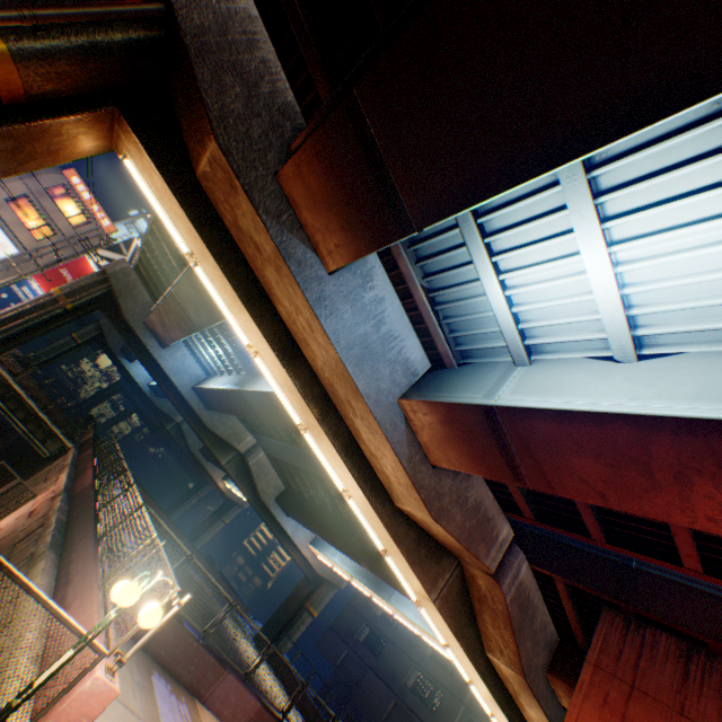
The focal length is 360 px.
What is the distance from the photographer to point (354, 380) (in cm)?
784

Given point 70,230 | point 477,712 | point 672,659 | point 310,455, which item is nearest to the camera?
point 672,659

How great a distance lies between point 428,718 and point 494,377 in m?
36.9

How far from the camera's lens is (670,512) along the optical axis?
5.36 meters

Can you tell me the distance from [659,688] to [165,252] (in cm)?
2392

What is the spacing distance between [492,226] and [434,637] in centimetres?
2211

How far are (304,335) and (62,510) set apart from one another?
11.0 meters

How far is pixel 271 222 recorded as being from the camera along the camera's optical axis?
6.84 m

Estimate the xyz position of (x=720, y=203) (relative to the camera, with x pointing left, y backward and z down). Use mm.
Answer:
(-4351, -4371, -1906)

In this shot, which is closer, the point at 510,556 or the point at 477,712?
the point at 510,556

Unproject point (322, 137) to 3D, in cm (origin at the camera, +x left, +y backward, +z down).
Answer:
(62, -577, -358)

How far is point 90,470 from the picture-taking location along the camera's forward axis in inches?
651

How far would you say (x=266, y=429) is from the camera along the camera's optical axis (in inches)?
1012

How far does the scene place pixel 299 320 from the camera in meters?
7.94

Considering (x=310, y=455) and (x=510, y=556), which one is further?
(x=310, y=455)

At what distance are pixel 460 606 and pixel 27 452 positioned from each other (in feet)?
156

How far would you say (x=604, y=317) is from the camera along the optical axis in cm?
564

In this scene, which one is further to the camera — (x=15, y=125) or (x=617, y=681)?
(x=617, y=681)

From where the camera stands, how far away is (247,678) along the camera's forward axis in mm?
11859

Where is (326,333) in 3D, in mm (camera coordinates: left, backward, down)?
(712, -7469, -572)

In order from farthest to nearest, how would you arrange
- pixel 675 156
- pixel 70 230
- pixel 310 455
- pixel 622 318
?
pixel 70 230 → pixel 310 455 → pixel 622 318 → pixel 675 156

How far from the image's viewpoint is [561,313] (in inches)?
254

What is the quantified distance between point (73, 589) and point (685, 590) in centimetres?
1436
